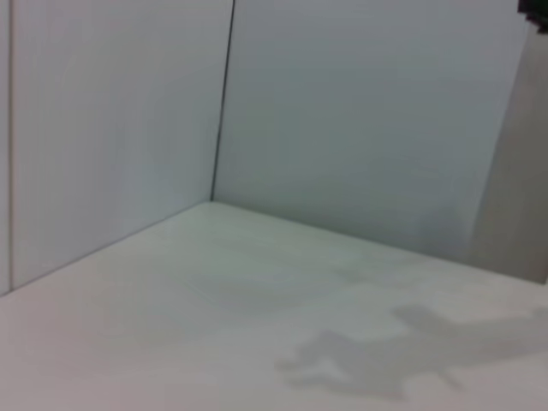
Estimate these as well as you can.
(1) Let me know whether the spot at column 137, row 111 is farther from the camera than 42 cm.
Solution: Yes
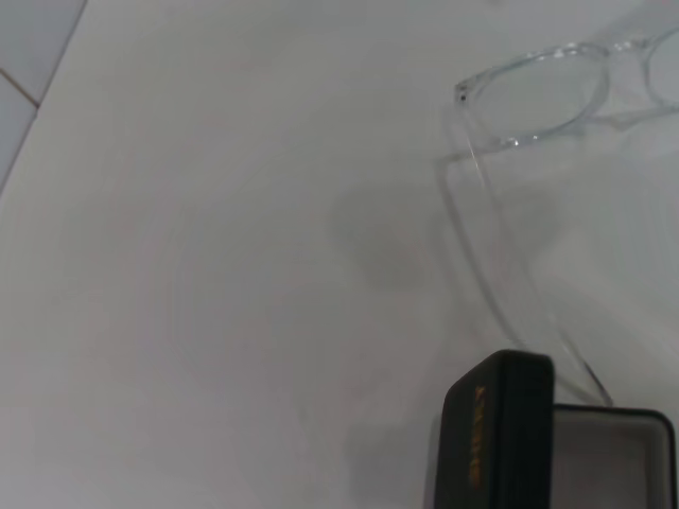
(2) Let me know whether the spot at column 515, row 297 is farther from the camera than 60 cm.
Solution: No
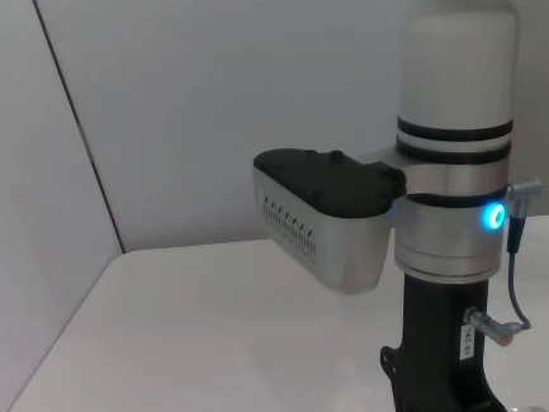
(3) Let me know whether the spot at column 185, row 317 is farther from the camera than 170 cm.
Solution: No
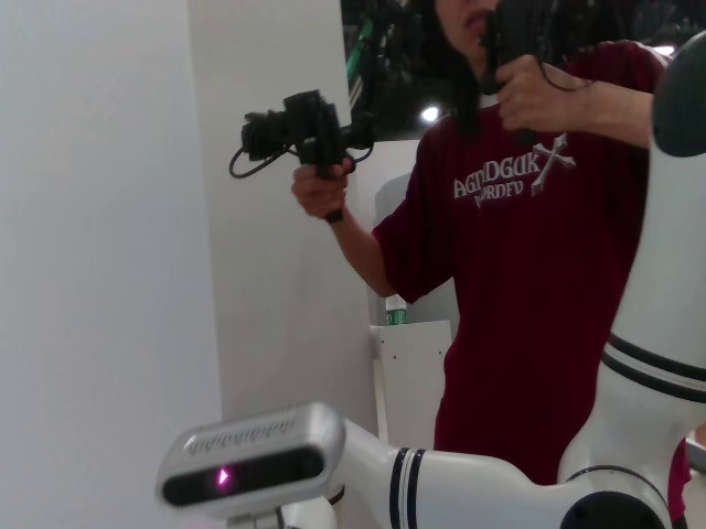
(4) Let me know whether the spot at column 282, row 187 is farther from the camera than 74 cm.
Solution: Yes
